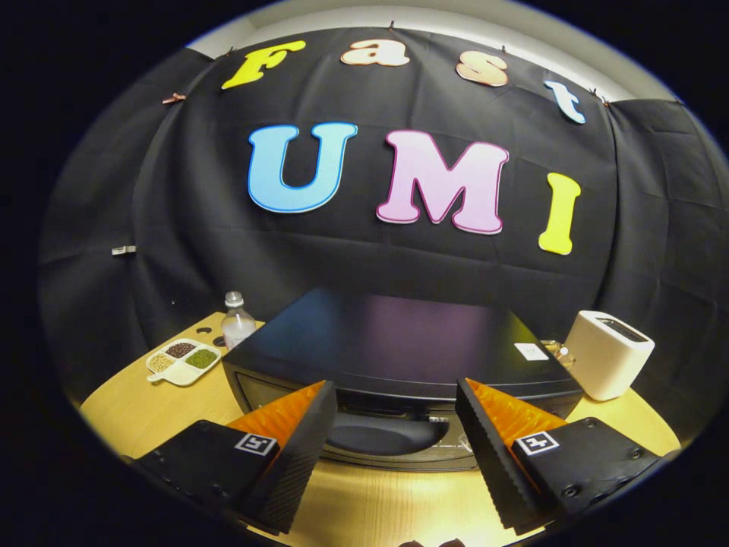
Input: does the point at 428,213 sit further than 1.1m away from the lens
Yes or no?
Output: No.
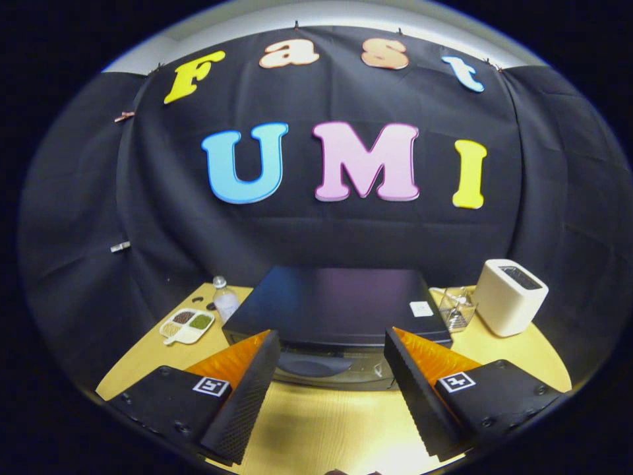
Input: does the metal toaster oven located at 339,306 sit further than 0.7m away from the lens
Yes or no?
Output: No.
